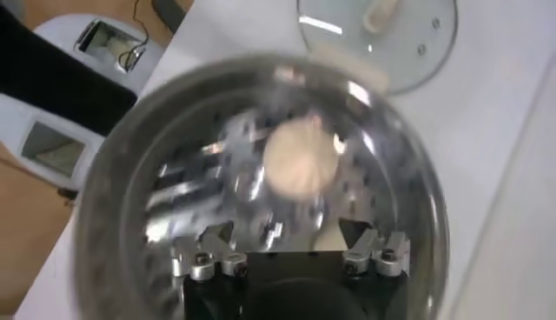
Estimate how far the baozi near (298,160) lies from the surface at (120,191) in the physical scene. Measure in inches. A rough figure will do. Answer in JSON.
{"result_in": 6}
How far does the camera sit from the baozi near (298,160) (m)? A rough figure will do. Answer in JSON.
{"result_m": 0.27}
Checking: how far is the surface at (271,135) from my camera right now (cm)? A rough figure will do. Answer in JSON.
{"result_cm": 29}
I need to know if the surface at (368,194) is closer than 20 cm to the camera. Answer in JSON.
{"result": false}
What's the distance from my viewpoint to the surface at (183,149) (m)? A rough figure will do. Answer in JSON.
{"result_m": 0.29}
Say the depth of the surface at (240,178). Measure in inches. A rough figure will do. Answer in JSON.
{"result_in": 11}
